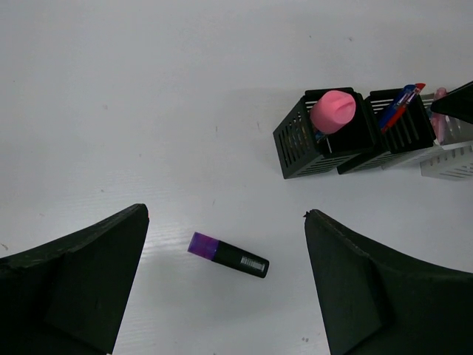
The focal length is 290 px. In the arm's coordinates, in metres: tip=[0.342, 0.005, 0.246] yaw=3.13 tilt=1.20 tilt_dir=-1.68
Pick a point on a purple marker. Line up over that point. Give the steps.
Purple marker: pixel (228, 254)
Going straight down, the gripper lands at: (191, 247)
Offset right in the picture ≈ 0.045 m
Offset up in the picture ≈ -0.008 m
Picture right, in the arm's axes = (cos(yaw), sin(yaw)) = (cos(3.13), sin(3.13)) = (-1.000, 0.012)
Picture up, in the arm's axes = (-sin(yaw), cos(yaw)) = (-0.012, -1.000)
Move = offset right × picture right + offset up × picture up = 0.045 × (-1.000, 0.012) + (-0.008) × (-0.012, -1.000) = (-0.045, 0.009) m
Goal = tip + move = (0.342, 0.005) + (-0.045, 0.009) = (0.297, 0.014) m
Distance to move = √((-0.045)² + 0.009²) = 0.046 m
Lined up already (within 0.02 m)? 0.046 ≥ 0.02, so no
